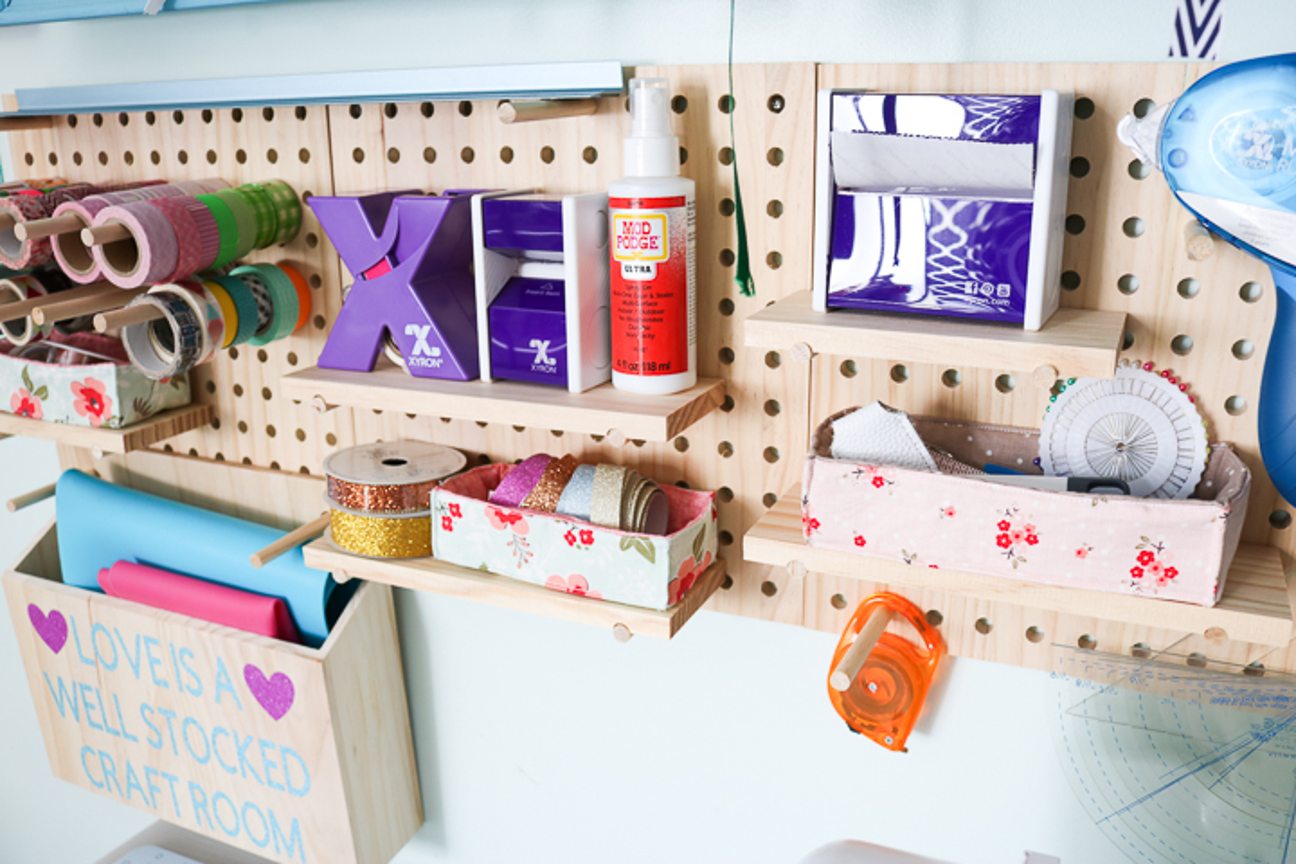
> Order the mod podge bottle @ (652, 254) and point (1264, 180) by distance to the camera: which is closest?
point (1264, 180)
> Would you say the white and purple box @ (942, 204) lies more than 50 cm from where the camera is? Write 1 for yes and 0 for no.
1
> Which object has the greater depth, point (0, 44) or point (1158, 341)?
point (0, 44)
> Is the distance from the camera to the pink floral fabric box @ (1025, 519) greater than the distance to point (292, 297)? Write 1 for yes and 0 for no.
0
